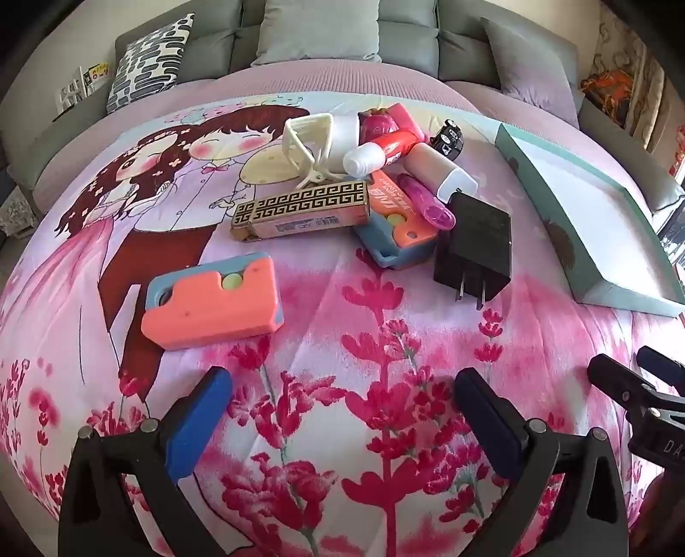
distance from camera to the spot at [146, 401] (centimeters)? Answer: Roughly 9.3 cm.
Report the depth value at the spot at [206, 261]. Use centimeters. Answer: Roughly 13.8 cm.
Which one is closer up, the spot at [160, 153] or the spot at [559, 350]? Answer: The spot at [559, 350].
